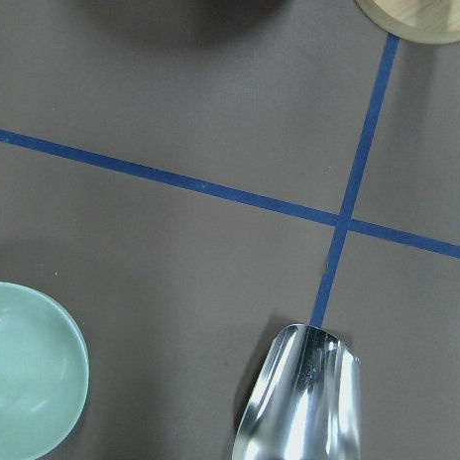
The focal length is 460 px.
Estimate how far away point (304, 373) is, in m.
0.360
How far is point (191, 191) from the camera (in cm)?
38.2
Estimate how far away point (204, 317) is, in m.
0.383
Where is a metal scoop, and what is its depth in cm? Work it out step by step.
Position in the image: (299, 428)
Endpoints: (249, 400), (359, 400)
Size in pixels = 359 - 249 = 110 px
True size ~ 9.0 cm
Distance from the camera = focal length * true size / size in pixels = 460 * 9.0 / 110 = 37.6 cm
